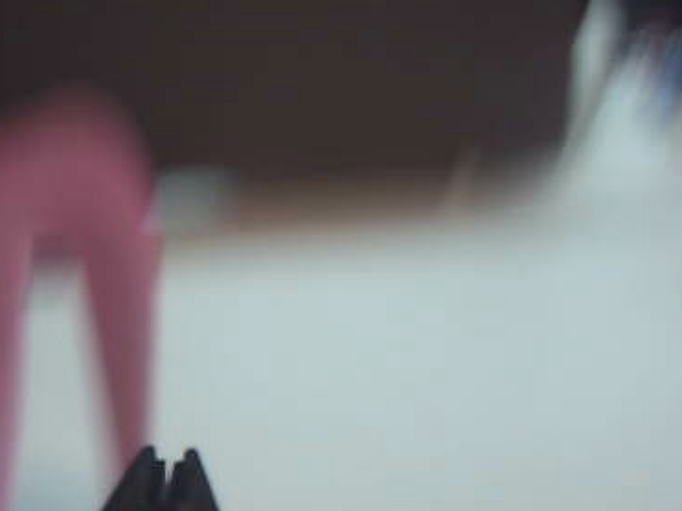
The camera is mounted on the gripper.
Query: how far ahead of the gripper tips is the blurred pink handle at (113, 274) along its axis
In inches, please. Reply in plain English.
Result: It's 7.7 in.
Query: How far sideways must you move the gripper to be aligned with the blurred pink handle at (113, 274) in inches? Reply in plain English.
Result: 1.9 in to the left, roughly.
